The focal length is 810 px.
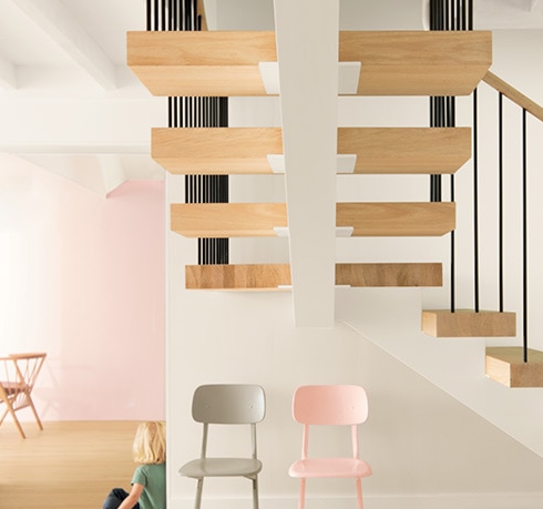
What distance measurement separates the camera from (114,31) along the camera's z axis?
434 cm

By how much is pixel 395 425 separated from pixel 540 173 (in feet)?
5.64

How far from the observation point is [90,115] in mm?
4788

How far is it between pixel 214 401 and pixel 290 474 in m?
0.64

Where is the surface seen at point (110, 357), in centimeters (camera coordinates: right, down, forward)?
(-176, 112, 878)

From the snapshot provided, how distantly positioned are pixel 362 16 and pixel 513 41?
0.96 metres

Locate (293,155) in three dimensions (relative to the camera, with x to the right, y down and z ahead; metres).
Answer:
(0.07, -0.30, 2.47)

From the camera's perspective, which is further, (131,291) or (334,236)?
(131,291)

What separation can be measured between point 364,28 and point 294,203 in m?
2.33

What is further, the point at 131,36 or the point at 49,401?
the point at 49,401

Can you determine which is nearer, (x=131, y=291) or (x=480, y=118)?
(x=480, y=118)

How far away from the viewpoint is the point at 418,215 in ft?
10.2

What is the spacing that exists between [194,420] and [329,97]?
2.72 meters

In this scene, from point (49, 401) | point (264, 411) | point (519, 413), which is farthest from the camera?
point (49, 401)

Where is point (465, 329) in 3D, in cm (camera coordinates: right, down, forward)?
(80, 31, 334)

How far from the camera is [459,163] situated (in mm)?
2844

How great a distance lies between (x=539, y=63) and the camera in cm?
495

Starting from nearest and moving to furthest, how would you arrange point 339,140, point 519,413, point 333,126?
point 333,126
point 339,140
point 519,413

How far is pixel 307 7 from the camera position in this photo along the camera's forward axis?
1877 millimetres

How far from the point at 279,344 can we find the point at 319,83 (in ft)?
8.99

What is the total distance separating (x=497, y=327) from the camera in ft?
10.9

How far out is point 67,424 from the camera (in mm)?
8590

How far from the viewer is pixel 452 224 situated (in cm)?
314
